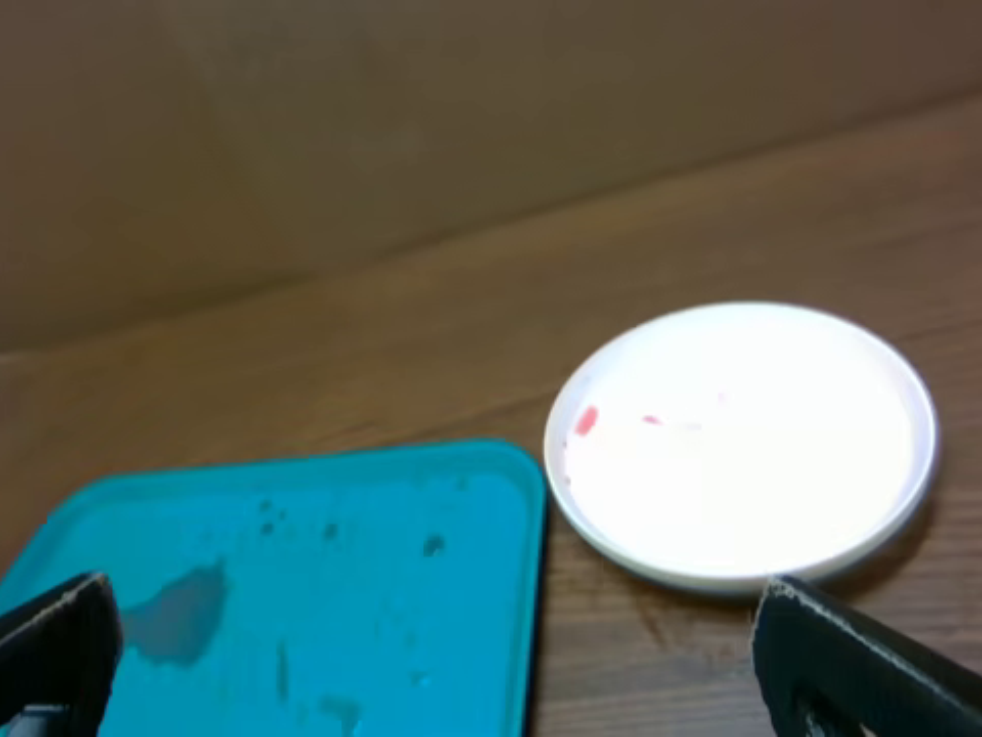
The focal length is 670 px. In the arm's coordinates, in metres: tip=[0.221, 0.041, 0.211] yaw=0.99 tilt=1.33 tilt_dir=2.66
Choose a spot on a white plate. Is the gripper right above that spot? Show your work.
White plate: at (741, 428)
Going straight down, the gripper lands: below the picture
Gap right in the picture ≈ 0.094 m
Gap up in the picture ≈ 0.202 m
Picture right, in the arm's axes = (cos(yaw), sin(yaw)) = (cos(0.99), sin(0.99)) = (0.549, 0.836)
Picture up, in the arm's axes = (-sin(yaw), cos(yaw)) = (-0.836, 0.549)
Move = gap right * picture right + gap up * picture up = 0.094 * (0.549, 0.836) + 0.202 * (-0.836, 0.549) = (-0.117, 0.189) m
Goal = tip + move = (0.221, 0.041) + (-0.117, 0.189) = (0.104, 0.230) m
Length of the move = sqrt((-0.117)^2 + 0.189^2) = 0.222 m
Lined up (within 0.02 m)? 0.222 >= 0.02, so no
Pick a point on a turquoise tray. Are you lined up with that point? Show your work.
Turquoise tray: at (324, 576)
Going straight down, the gripper lands: below the picture
Gap right in the picture ≈ -0.155 m
Gap up in the picture ≈ 0.174 m
Picture right, in the arm's axes = (cos(yaw), sin(yaw)) = (cos(0.99), sin(0.99)) = (0.549, 0.836)
Picture up, in the arm's axes = (-sin(yaw), cos(yaw)) = (-0.836, 0.549)
Move = gap right * picture right + gap up * picture up = -0.155 * (0.549, 0.836) + 0.174 * (-0.836, 0.549) = (-0.231, -0.034) m
Goal = tip + move = (0.221, 0.041) + (-0.231, -0.034) = (-0.010, 0.007) m
Length of the move = sqrt((-0.231)^2 + (-0.034)^2) = 0.233 m
Lined up (within 0.02 m)? 0.233 >= 0.02, so no
